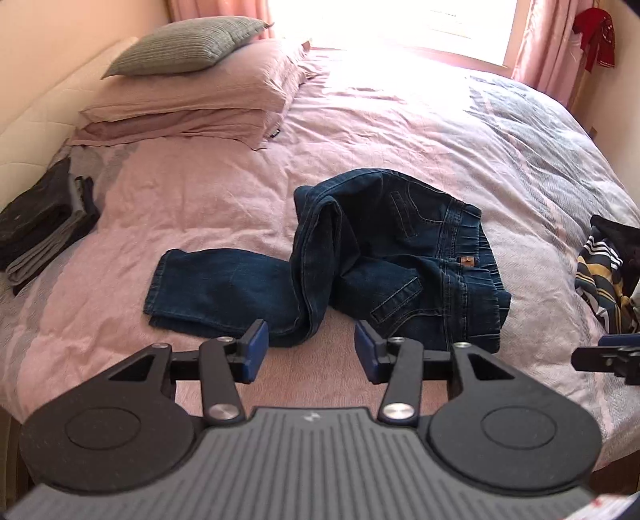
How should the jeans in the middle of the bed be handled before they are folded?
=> Grasp them by the waistband and the bent leg, then straighten and smooth the legs flat so that they align.
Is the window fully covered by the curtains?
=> No, the curtains are drawn apart and bright light comes through the window.
Could you work out the distance between the spot at pixel (x=250, y=301) and the pink duvet at (x=224, y=176) (centimetres)? A rough figure will do.
=> 33
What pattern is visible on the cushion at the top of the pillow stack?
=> Fine stripes
